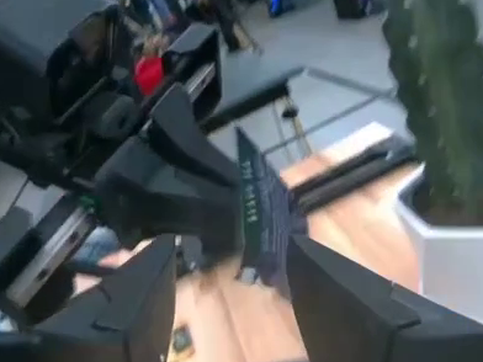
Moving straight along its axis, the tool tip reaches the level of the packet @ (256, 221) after 33 mm.
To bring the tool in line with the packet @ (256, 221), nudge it right.
